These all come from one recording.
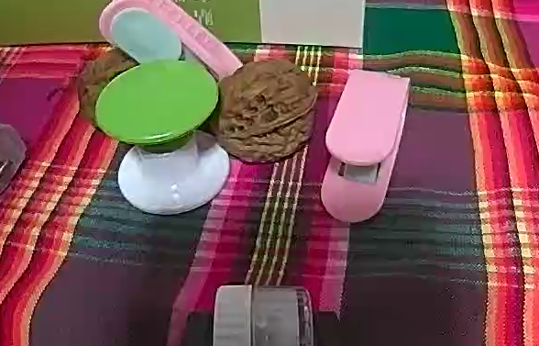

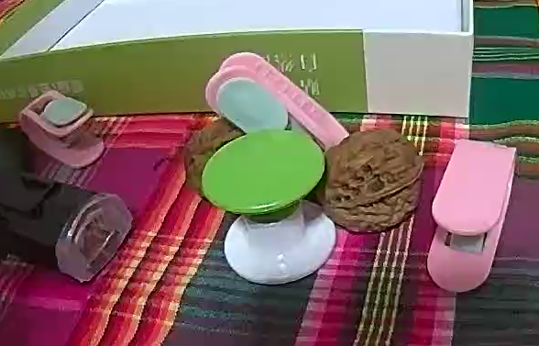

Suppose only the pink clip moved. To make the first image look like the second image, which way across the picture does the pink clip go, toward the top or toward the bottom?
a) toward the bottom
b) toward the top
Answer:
a
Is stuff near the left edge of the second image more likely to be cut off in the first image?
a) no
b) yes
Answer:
b
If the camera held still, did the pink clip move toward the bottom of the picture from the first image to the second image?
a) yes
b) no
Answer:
a
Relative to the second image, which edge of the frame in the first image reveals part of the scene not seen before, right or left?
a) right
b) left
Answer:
a
